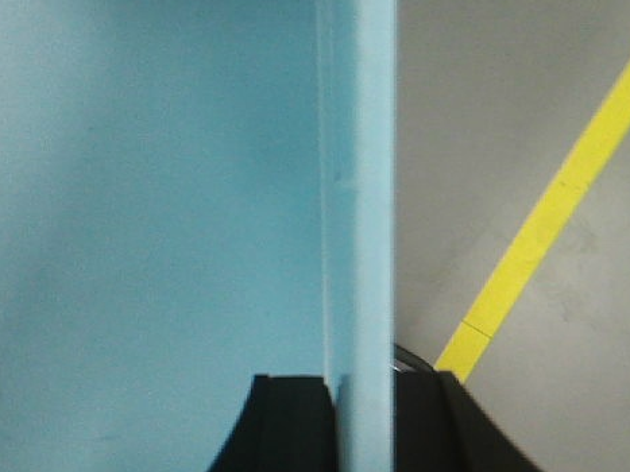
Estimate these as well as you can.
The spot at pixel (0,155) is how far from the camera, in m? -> Maybe 0.198 m.
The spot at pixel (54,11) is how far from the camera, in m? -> That's 0.195 m.
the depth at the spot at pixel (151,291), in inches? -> Its depth is about 8.1 in.
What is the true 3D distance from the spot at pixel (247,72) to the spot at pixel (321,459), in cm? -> 13.6 cm
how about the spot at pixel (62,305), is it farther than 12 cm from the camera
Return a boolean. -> True
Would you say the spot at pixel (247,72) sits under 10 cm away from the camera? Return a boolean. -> False
